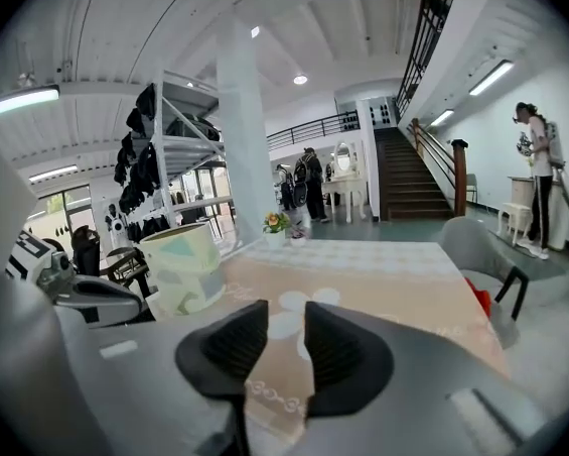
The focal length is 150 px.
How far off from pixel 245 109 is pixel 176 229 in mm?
904

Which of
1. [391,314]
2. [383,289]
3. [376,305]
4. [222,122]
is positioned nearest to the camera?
[391,314]

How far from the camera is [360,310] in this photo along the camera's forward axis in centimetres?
25.0

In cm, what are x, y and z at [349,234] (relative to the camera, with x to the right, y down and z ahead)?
(94.4, 9.6, 208.2)

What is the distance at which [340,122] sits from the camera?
489.2 centimetres

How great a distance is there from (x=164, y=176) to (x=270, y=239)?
0.67 meters

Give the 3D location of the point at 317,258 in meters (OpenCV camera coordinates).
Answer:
(0.110, 0.102, 0.490)

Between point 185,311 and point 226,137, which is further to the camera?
point 226,137

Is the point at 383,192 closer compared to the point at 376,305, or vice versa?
the point at 376,305

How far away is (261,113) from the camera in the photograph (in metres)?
0.98

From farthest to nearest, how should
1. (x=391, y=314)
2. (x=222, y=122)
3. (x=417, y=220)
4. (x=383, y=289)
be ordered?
(x=417, y=220)
(x=222, y=122)
(x=383, y=289)
(x=391, y=314)

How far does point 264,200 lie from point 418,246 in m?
0.91

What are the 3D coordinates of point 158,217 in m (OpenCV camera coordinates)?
(-0.779, -0.064, 0.787)

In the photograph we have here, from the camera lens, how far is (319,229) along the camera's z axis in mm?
2540

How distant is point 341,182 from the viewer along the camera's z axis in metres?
2.54

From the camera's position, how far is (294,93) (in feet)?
15.90

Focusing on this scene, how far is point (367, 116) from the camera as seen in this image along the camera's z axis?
1.98 metres

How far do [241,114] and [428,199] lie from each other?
3210 mm

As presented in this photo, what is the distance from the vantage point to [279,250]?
60.9cm

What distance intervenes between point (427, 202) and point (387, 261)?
2930 millimetres

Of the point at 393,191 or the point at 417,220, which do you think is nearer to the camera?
the point at 417,220

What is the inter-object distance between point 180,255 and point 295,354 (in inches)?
11.04

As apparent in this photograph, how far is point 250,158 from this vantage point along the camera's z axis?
91.2cm
